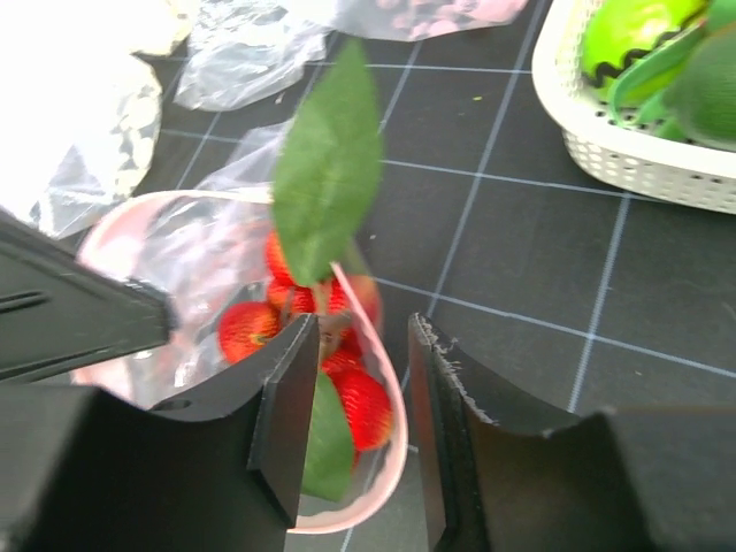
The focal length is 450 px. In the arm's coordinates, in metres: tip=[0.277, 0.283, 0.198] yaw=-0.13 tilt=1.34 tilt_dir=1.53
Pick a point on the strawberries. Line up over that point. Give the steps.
Strawberries: pixel (351, 398)
Where the gripper would land: (460, 412)
Error right in the picture ≈ -0.026 m
Error up in the picture ≈ -0.010 m (measured parallel to the ground, though from here the point appears above the landing spot)
Picture right, in the arm's axes = (cos(yaw), sin(yaw)) = (cos(-0.13), sin(-0.13)) = (0.992, -0.130)
Picture up, in the arm's axes = (-sin(yaw), cos(yaw)) = (0.130, 0.992)
Move = error right × picture right + error up × picture up = -0.026 × (0.992, -0.130) + (-0.010) × (0.130, 0.992) = (-0.027, -0.007) m
Target = tip + move = (0.277, 0.283) + (-0.027, -0.007) = (0.250, 0.276) m
Length of the move = √((-0.027)² + (-0.007)²) = 0.028 m
Already lined up (within 0.02 m)? 0.028 ≥ 0.02, so no
